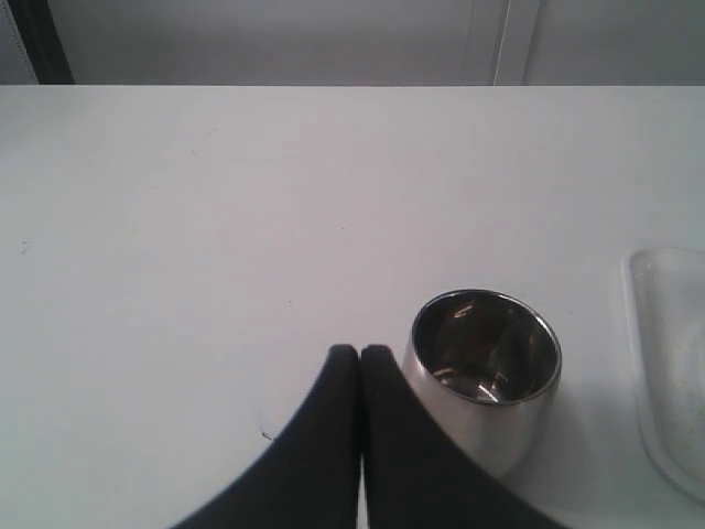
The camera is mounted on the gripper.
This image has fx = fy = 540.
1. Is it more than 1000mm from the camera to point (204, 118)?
No.
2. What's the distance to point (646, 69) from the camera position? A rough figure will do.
1001mm.
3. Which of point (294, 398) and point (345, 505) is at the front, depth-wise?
Point (345, 505).
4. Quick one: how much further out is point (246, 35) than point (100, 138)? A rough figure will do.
385mm.
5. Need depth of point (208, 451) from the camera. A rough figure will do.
277mm.
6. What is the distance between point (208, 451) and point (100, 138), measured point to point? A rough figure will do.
377mm.
